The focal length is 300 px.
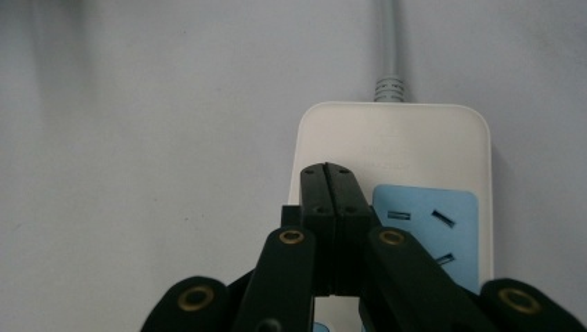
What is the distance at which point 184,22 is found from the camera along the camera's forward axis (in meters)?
0.19

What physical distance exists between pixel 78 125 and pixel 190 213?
0.10 meters

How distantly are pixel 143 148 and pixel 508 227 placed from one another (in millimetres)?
184

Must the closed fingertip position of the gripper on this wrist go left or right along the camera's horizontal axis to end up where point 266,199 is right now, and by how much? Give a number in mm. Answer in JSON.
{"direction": "left", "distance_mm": 22}

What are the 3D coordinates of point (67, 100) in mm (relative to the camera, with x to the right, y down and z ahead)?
(-149, -43, 196)

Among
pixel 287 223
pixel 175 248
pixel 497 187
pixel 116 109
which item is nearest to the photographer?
pixel 287 223

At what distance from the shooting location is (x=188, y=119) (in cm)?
17.0

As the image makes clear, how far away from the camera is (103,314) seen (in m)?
0.15

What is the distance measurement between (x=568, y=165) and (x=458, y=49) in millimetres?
69

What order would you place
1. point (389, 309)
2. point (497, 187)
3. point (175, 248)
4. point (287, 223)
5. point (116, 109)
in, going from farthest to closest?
point (116, 109)
point (175, 248)
point (497, 187)
point (287, 223)
point (389, 309)

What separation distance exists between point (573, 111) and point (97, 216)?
9.35 inches

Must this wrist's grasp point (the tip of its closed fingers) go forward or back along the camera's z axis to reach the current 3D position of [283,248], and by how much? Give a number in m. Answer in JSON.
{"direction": "back", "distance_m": 0.045}

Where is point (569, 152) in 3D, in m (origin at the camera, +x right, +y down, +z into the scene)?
(0.114, -0.005, 0.123)

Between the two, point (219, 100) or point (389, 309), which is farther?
point (219, 100)

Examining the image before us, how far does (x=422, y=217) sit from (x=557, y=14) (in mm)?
124

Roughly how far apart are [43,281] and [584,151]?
0.880ft

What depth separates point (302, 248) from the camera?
0.07 m

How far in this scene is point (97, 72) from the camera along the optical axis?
197mm

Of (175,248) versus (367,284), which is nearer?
(367,284)

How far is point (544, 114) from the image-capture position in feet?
0.42

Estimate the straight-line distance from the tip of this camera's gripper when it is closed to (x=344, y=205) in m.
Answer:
0.04

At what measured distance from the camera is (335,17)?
167 mm

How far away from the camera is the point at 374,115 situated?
11.7 cm

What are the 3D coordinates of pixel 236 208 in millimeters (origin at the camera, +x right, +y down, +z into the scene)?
(-28, 21, 150)

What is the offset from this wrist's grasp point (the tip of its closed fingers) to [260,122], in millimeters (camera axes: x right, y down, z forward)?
(-26, -30, 47)

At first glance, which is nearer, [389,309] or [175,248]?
[389,309]

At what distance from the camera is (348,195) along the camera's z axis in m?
0.08
